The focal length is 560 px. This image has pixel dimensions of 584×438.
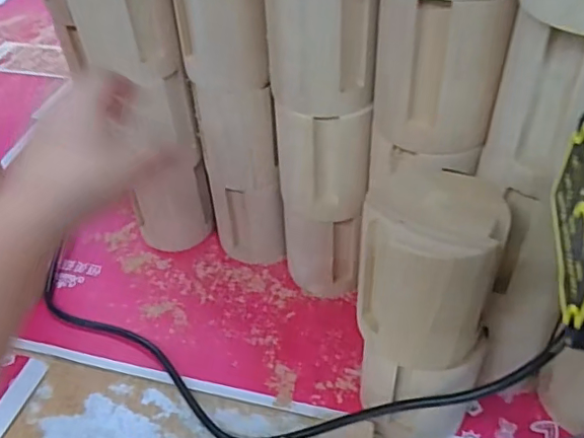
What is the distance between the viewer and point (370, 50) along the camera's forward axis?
361 mm

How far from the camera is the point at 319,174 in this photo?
0.430 metres

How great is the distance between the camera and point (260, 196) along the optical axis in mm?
499

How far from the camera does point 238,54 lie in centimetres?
40.7

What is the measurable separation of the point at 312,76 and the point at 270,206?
0.161 metres

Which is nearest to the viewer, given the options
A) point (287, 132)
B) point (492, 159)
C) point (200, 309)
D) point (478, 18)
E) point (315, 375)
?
point (478, 18)

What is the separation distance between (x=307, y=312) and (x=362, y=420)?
0.137 m

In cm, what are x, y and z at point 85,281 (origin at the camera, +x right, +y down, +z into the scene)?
(-20.4, 6.1, 55.0)

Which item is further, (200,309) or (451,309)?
(200,309)

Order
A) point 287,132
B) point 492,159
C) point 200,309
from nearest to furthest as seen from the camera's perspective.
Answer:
1. point 492,159
2. point 287,132
3. point 200,309

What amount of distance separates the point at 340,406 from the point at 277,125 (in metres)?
0.224

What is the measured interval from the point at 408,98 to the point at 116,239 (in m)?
0.368

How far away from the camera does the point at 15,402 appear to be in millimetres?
450

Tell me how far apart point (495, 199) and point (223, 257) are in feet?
1.030

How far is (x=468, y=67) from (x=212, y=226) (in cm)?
33.2

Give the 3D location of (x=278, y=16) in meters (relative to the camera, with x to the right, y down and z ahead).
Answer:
(-0.009, -0.129, 0.359)

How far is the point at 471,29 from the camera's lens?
0.300 metres

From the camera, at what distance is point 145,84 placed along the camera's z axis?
445 millimetres

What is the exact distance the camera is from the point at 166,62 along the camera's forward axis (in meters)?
0.440

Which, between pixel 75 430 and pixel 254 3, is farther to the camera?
pixel 75 430

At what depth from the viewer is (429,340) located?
33.4cm

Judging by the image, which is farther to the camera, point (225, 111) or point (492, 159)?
point (225, 111)

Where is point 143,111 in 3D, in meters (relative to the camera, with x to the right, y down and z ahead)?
(-0.120, -0.087, 0.453)
